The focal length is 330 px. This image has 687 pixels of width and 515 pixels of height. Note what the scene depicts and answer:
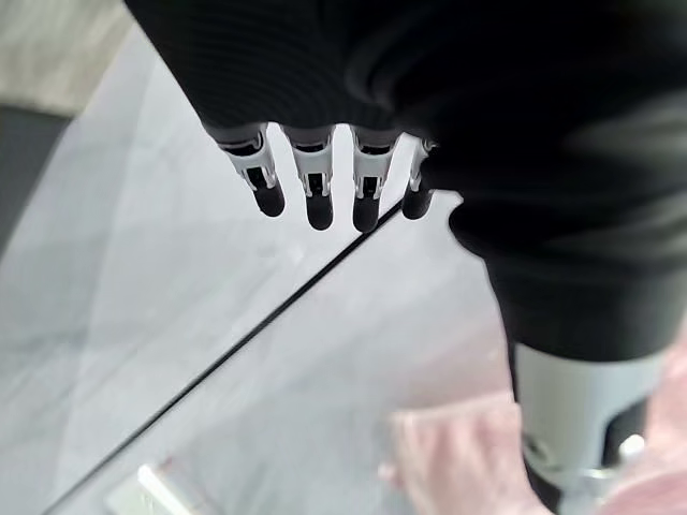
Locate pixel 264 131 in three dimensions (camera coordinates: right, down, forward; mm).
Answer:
(-28, -47, 109)

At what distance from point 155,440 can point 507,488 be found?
347mm

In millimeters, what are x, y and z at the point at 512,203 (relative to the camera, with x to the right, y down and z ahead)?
(30, -14, 64)

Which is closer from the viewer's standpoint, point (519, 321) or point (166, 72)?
point (519, 321)

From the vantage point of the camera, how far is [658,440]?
190mm

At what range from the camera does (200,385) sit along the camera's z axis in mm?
334

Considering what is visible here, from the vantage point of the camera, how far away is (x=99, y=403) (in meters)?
0.372

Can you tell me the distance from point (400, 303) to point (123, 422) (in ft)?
1.099

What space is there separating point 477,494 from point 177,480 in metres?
0.318

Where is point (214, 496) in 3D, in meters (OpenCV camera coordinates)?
(-0.146, 0.234, 0.362)

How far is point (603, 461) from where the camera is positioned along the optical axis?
0.090 meters

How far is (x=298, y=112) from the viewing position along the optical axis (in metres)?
0.082

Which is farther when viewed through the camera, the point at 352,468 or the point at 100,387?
the point at 100,387

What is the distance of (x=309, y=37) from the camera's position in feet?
0.201

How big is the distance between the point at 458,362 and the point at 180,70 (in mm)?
256

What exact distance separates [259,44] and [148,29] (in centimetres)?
2.2

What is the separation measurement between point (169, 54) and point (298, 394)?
28.4 centimetres

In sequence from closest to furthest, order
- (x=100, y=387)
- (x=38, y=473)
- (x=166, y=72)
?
(x=166, y=72), (x=100, y=387), (x=38, y=473)

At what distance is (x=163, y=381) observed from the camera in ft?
1.125

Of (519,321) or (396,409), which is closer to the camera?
(519,321)

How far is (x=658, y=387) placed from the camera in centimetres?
17.8

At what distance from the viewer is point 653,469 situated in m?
0.198

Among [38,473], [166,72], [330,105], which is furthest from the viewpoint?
[38,473]
